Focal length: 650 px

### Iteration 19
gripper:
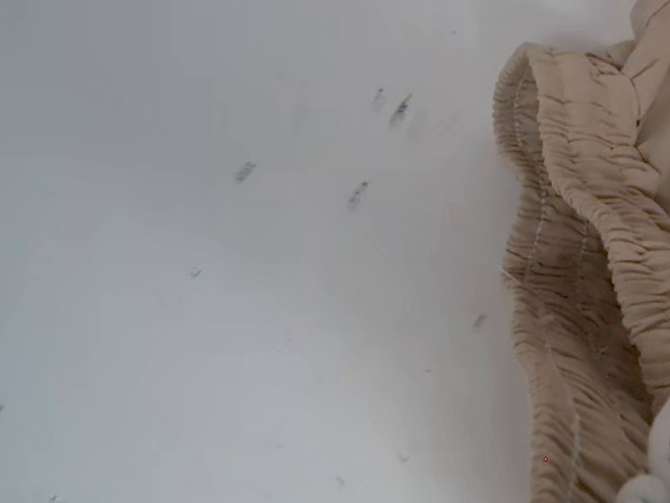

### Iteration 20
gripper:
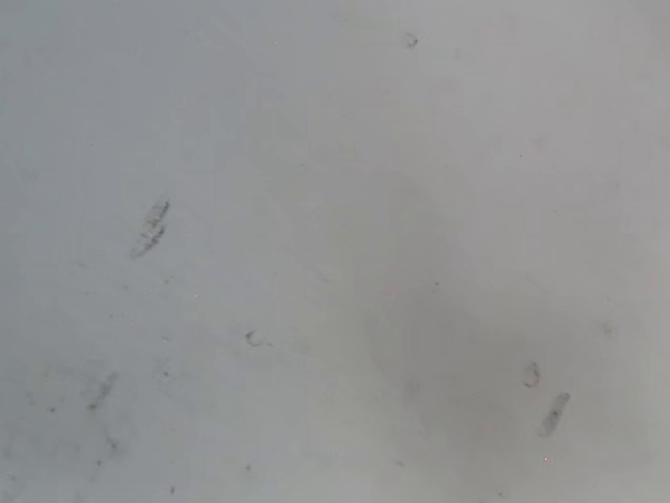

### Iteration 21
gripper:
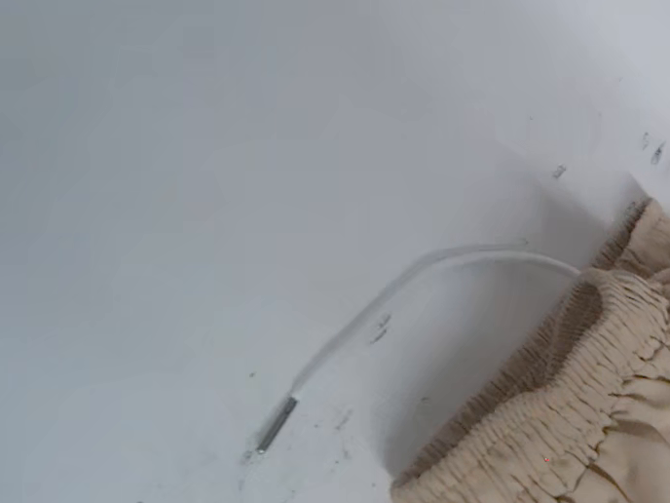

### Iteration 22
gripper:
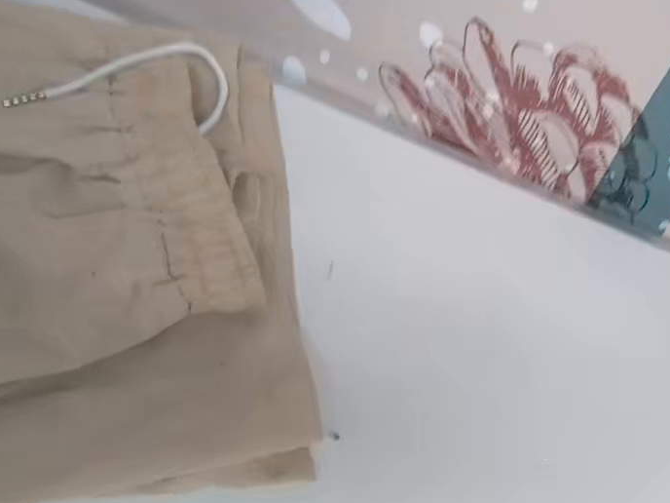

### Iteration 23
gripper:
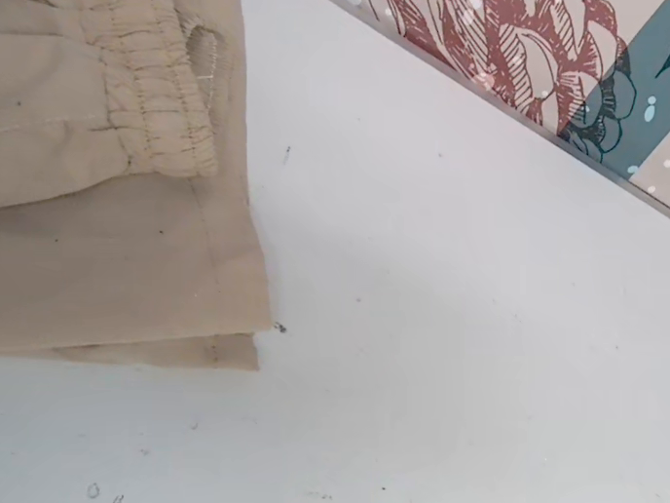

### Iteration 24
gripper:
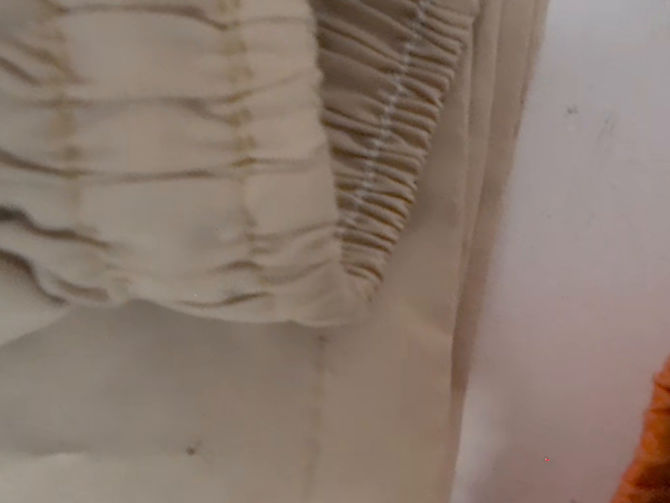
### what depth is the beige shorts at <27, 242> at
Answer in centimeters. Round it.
10 cm.

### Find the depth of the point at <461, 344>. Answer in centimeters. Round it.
13 cm.

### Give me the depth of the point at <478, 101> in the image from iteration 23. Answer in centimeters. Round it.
54 cm.

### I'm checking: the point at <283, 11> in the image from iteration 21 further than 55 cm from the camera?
No.

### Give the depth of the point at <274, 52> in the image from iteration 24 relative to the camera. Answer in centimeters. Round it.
9 cm.

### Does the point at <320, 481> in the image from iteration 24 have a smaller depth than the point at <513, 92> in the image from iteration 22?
Yes.

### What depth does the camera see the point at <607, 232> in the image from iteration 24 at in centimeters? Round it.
13 cm.

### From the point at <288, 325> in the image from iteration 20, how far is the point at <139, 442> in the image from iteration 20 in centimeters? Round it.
4 cm.

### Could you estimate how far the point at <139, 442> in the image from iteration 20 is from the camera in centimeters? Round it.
16 cm.

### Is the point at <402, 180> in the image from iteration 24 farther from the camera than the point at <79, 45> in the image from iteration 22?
No.

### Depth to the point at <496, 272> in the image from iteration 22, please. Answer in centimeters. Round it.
50 cm.

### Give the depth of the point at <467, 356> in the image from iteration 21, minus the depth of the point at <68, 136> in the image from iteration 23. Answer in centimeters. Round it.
-9 cm.

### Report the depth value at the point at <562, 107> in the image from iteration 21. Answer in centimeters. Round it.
30 cm.

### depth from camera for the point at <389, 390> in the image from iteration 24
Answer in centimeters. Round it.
12 cm.

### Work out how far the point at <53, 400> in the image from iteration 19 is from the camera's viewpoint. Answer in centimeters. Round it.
25 cm.

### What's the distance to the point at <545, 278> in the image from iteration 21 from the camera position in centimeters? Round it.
27 cm.

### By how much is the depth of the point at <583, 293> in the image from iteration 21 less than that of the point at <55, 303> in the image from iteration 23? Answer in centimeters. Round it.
11 cm.

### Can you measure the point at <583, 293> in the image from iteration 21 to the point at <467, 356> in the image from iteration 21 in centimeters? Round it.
5 cm.

